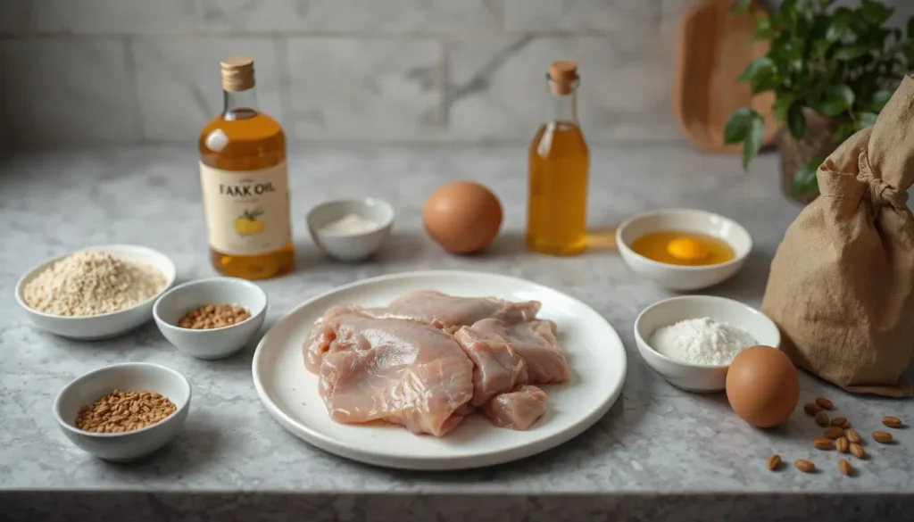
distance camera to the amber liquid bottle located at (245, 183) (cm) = 123.3
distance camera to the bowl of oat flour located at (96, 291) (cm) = 119.6
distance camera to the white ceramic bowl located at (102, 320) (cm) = 116.1
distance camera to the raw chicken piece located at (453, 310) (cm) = 116.0
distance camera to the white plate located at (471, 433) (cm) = 106.3
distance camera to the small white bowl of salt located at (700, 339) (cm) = 112.9
